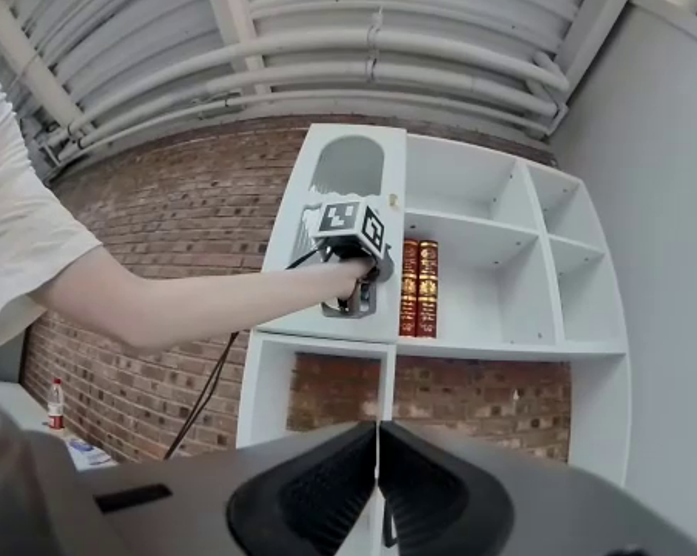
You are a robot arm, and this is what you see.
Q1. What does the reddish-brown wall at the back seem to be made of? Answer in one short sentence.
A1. It seems to be made of bricks.

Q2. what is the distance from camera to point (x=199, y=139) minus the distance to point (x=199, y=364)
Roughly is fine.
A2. The additional distance from the camera to point (x=199, y=139), beyond point (x=199, y=364), is 0.57 metres.

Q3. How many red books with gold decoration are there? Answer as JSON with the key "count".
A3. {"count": 2}

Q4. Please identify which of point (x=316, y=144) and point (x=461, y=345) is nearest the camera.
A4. Between point (x=316, y=144) and point (x=461, y=345), the one closer to the camera is point (x=461, y=345).

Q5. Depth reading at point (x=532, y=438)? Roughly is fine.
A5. The range from the camera to point (x=532, y=438) is 0.54 metres.

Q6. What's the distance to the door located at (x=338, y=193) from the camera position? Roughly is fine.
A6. The door located at (x=338, y=193) lies at roughly 0.57 metres from the camera.

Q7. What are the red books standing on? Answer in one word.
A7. Shelf

